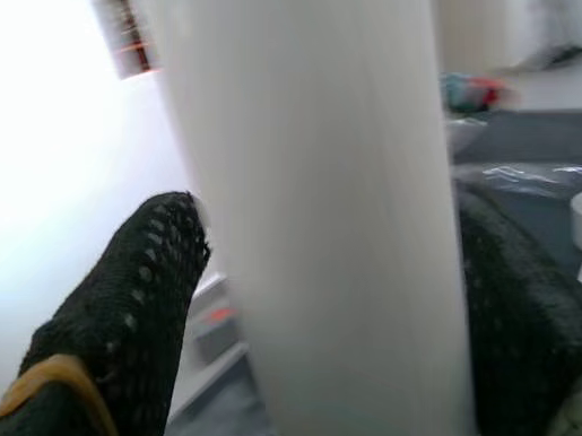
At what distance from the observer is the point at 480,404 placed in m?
0.07

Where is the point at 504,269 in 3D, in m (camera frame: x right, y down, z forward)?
(0.030, 0.007, 0.066)

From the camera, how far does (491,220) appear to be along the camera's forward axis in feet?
0.23

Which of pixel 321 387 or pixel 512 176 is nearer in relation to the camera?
pixel 321 387

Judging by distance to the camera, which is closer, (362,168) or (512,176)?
(362,168)

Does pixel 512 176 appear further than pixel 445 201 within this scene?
Yes

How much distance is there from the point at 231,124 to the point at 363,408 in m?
0.04

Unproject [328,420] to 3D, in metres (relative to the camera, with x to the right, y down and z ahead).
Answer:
(0.005, 0.029, 0.068)

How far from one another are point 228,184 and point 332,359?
0.090 ft

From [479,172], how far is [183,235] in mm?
568

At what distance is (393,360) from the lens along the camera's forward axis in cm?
6.2

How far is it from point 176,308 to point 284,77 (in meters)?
0.04

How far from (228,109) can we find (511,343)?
4.8cm

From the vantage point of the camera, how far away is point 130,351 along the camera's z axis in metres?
0.06

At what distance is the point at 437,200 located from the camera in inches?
2.22

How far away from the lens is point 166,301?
7.1 cm

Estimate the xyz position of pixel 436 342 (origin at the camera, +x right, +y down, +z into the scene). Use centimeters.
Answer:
(1.9, 1.7, 6.3)

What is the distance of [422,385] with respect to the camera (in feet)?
0.21

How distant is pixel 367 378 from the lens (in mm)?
63

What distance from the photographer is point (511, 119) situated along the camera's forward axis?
0.79 meters
